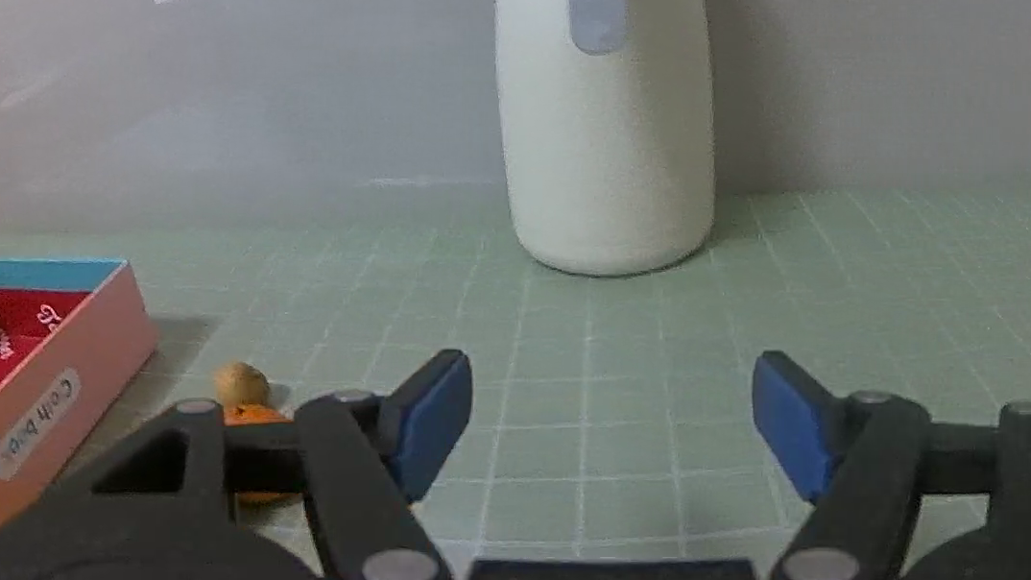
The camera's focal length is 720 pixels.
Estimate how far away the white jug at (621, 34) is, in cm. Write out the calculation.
Physical size ~ 12.4 cm
Edges: (496, 45), (707, 28)
Size in pixels = sqrt((707 - 496)**2 + (45 - 28)**2) = 212 px
Distance = focal length * physical size / size in pixels = 720 * 12.4 / 212 = 42.1 cm
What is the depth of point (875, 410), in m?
0.092
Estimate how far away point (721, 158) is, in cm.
54.0
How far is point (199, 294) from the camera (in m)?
0.431
